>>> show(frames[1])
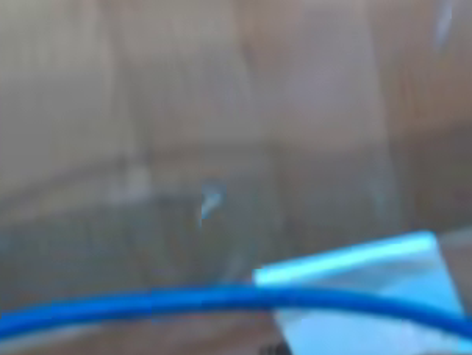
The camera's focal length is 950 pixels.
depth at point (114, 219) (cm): 34.8
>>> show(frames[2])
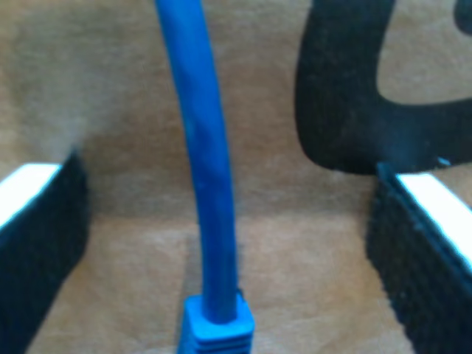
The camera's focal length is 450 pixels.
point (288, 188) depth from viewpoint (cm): 10.3
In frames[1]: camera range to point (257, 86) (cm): 32.9
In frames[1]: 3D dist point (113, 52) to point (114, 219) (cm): 6.2
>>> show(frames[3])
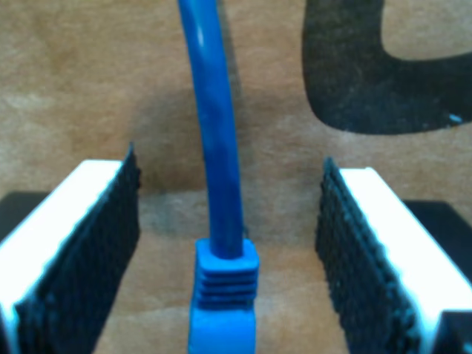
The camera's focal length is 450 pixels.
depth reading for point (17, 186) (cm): 11.9
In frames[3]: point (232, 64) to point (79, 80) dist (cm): 3.6
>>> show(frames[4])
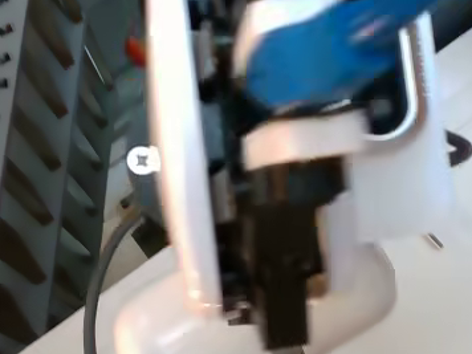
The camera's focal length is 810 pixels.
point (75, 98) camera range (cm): 388.8
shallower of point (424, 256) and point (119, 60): point (424, 256)
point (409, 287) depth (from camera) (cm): 152.2
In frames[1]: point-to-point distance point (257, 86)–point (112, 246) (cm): 8.1
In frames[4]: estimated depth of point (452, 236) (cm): 155.3
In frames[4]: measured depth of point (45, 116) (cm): 360.2
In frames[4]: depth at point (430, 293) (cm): 151.4
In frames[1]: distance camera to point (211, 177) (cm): 34.2
